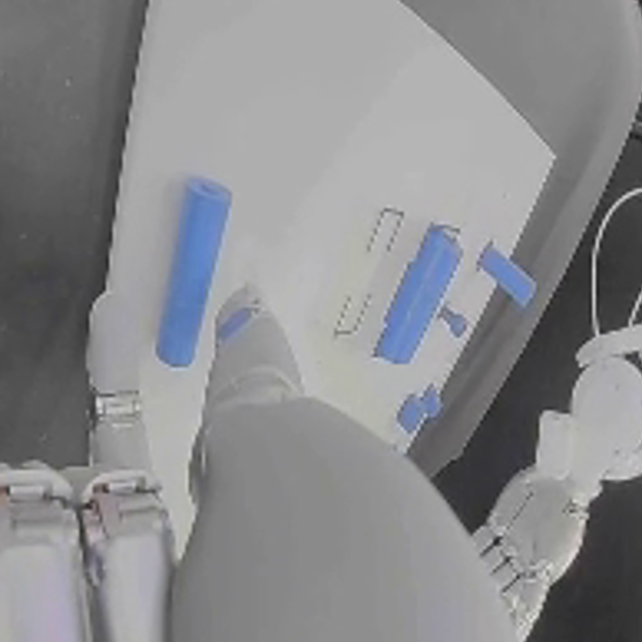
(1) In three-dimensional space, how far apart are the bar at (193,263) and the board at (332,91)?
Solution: approx. 78 mm
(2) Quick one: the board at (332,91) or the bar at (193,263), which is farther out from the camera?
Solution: the board
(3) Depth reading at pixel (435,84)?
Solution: approx. 212 mm
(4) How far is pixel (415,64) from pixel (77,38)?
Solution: approx. 147 mm
